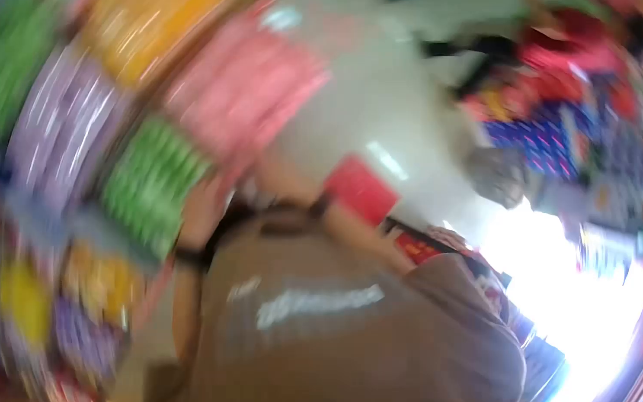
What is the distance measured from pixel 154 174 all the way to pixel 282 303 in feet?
1.463

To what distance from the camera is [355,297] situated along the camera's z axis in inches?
11.45

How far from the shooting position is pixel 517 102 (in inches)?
49.58

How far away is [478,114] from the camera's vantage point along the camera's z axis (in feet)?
5.152

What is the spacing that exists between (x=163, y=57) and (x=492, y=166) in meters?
2.219

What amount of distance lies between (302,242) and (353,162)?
3.507 ft

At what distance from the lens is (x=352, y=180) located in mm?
1414

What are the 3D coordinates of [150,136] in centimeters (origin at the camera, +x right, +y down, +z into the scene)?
(-39.2, -13.7, 49.9)

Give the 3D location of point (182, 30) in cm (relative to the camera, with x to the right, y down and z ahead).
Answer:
(-26.2, -30.6, 36.4)

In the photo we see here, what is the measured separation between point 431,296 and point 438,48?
1.630 metres

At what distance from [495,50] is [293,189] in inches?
72.52

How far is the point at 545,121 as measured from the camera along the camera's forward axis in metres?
1.215

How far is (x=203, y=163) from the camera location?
21.63 inches

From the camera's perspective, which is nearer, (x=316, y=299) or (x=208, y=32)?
(x=316, y=299)

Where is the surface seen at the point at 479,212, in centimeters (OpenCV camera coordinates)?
(160.5, 14.4, 236.8)

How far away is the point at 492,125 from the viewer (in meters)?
1.577

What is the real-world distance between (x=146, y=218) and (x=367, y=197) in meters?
1.240

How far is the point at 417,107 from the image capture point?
1.862 metres

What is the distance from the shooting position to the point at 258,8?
537 millimetres
